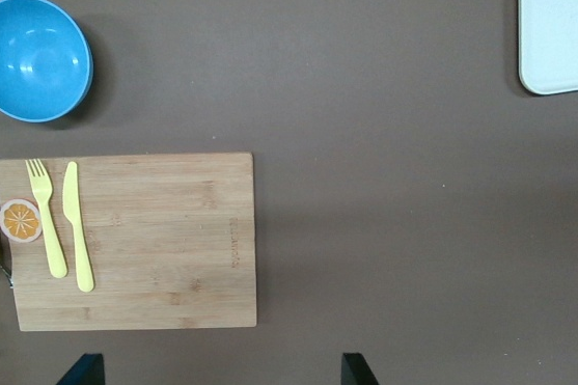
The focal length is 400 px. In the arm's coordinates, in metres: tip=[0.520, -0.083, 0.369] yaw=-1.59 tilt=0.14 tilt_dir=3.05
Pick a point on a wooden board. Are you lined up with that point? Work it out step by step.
Wooden board: pixel (138, 243)
Going straight down, the gripper lands at: (244, 193)
Gap right in the image: about -0.142 m
Gap up in the image: about -0.064 m
Image right, in the arm's axes = (cos(yaw), sin(yaw)) = (cos(-1.59), sin(-1.59)) = (-0.019, -1.000)
Image up, in the arm's axes = (-sin(yaw), cos(yaw)) = (1.000, -0.019)
Move = gap right * image right + gap up * image up = -0.142 * (-0.019, -1.000) + (-0.064) * (1.000, -0.019) = (-0.061, 0.143) m
Goal = tip + move = (0.520, -0.083) + (-0.061, 0.143) = (0.459, 0.060) m
Distance to move = sqrt((-0.061)^2 + 0.143^2) = 0.155 m
Lined up (within 0.02 m)? 0.155 >= 0.02, so no
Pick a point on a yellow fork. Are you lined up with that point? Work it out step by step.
Yellow fork: pixel (47, 217)
Going straight down, the gripper lands at: (244, 193)
Gap right in the image: about -0.257 m
Gap up in the image: about -0.026 m
Image right, in the arm's axes = (cos(yaw), sin(yaw)) = (cos(-1.59), sin(-1.59)) = (-0.019, -1.000)
Image up, in the arm's axes = (-sin(yaw), cos(yaw)) = (1.000, -0.019)
Move = gap right * image right + gap up * image up = -0.257 * (-0.019, -1.000) + (-0.026) * (1.000, -0.019) = (-0.021, 0.257) m
Goal = tip + move = (0.520, -0.083) + (-0.021, 0.257) = (0.499, 0.174) m
Distance to move = sqrt((-0.021)^2 + 0.257^2) = 0.258 m
Lined up (within 0.02 m)? 0.258 >= 0.02, so no
